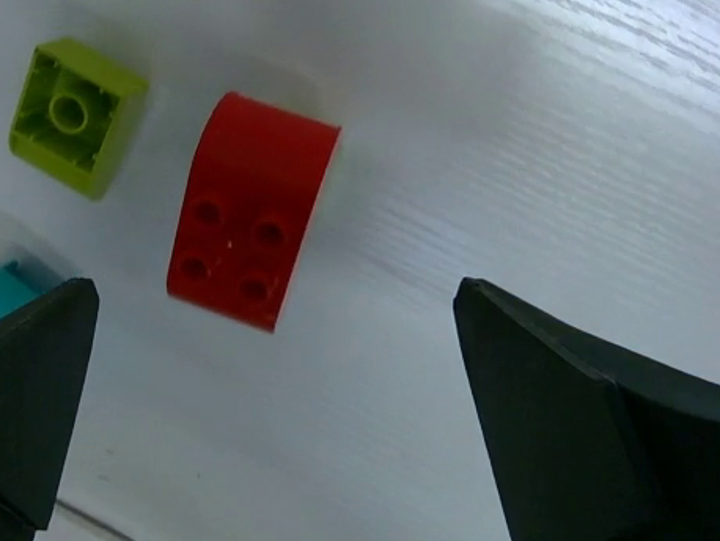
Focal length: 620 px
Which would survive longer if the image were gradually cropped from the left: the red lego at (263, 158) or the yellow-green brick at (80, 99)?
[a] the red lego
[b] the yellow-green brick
a
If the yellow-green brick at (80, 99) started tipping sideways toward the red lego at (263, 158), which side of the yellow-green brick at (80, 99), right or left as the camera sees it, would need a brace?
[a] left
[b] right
b
